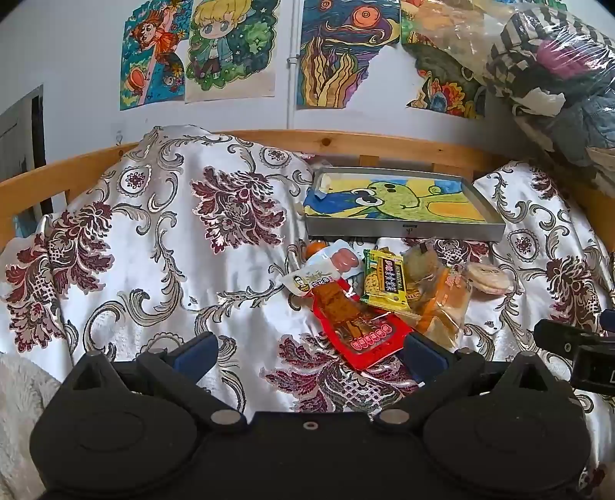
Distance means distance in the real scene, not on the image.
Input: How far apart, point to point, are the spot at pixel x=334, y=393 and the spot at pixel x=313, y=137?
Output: 57.6 cm
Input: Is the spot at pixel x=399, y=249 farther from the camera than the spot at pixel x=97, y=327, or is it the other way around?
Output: the spot at pixel x=399, y=249
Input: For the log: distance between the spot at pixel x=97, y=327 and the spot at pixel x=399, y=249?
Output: 41.7 cm
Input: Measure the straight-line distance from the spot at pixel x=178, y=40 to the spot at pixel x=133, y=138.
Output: 32.7 cm
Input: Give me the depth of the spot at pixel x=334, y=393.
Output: 22.9 cm
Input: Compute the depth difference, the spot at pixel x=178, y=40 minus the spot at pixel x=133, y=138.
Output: -13.3 cm
